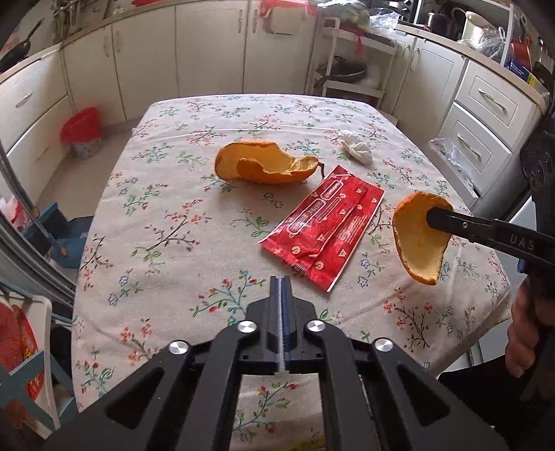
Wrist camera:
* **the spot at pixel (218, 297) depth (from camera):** 146 mm
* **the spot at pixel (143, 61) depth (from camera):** 756 mm
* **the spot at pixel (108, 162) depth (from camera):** 871 mm
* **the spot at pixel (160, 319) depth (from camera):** 127 mm
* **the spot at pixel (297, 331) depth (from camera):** 79 mm
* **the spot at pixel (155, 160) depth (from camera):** 232 mm
